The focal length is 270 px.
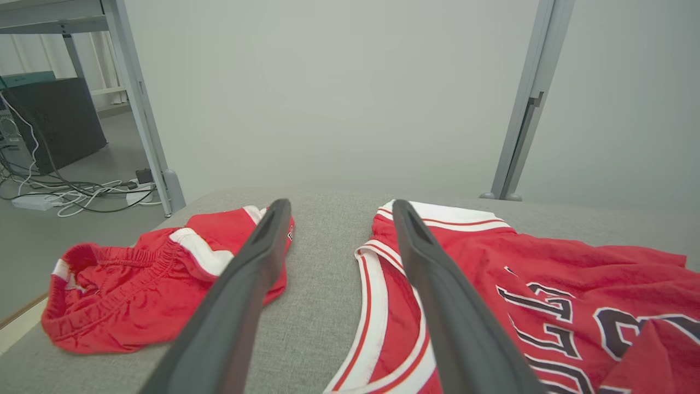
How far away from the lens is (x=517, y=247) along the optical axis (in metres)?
0.292

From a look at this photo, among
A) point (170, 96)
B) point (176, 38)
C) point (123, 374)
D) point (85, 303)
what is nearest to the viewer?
point (123, 374)

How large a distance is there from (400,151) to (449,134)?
5.07 inches

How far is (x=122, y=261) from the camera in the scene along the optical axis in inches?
9.75

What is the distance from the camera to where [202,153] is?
80.2 centimetres

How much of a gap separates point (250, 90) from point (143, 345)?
0.628 metres

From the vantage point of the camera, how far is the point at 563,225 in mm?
356

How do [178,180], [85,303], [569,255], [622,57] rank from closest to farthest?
[85,303]
[569,255]
[622,57]
[178,180]

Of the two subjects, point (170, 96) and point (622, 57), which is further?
point (170, 96)

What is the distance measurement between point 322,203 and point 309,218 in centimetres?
4.7

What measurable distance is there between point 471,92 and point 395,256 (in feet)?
1.668

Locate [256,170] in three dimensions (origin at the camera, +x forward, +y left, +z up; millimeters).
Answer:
(799, 279, 62)

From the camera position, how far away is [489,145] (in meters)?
0.663

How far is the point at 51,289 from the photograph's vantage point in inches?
9.41

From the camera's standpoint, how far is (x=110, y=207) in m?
1.102

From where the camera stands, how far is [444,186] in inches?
28.70

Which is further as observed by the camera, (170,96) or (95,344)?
(170,96)

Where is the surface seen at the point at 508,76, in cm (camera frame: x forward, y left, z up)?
(58.9, -35.4, 25.7)

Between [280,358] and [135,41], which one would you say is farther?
[135,41]

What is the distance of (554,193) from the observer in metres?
0.697

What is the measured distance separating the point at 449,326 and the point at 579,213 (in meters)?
0.465

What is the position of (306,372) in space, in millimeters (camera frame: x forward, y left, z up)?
(191, 31, -130)

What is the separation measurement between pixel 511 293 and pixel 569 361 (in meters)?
0.059
